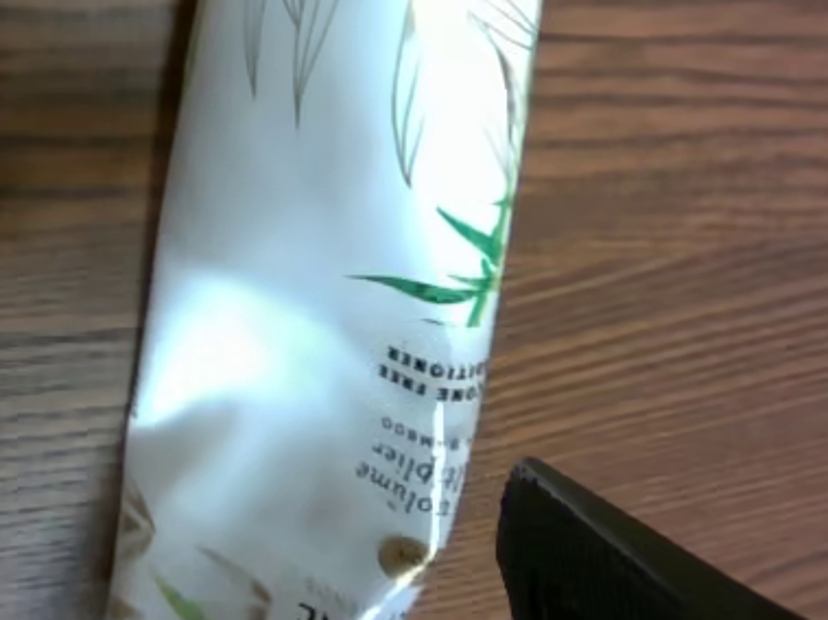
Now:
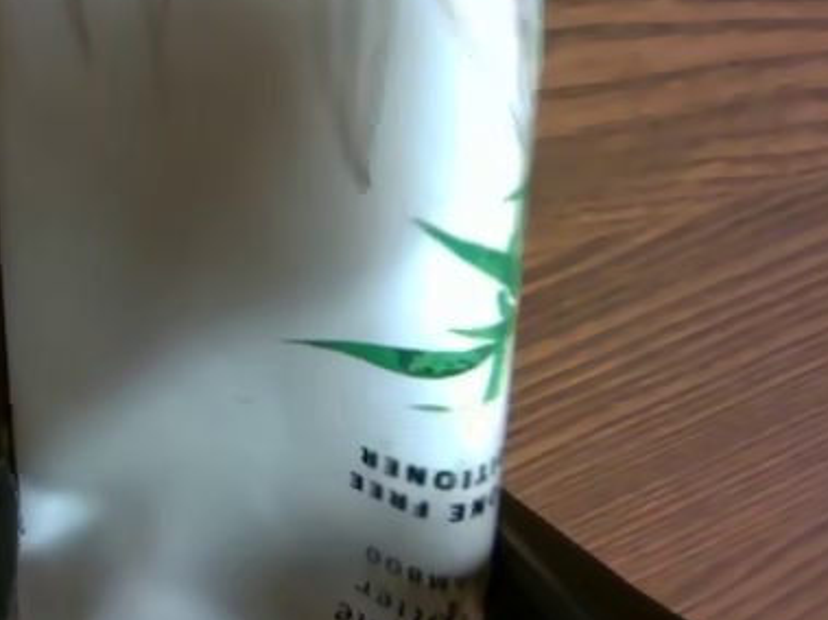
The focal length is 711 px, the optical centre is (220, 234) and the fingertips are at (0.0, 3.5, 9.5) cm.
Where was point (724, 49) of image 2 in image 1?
[725, 120]
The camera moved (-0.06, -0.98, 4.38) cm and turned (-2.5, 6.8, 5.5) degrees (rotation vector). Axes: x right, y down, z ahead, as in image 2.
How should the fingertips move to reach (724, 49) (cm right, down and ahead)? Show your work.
Same point in image 1: (725, 120)
Lens distortion: small
With the camera's turn undone = (725, 120) rotated by (2.5, -6.8, -5.5) degrees = (598, 56)
Disparity in x = 598 - 724 = -126 px
Pixels from centre = 598 - 220 = 378 px
Depth = (focal length · move right - pixels from centre · move ahead) / disparity = (711 · (-0.06) - 378 · 4.38) / (-126) = (-42.66 - 1655.64) / (-126) = -1698.3 / (-126) = 13.5 cm
Right of the camera ≈ 9.7 cm
Down from the camera ≈ -3.6 cm
From the fingertips = (right, down, depth) - fingertips = (9.7, -3.6, 13.5) - (0.0, 3.5, 9.5) = (9.7, -7.1, 4.0) cm
Between the fingers? no
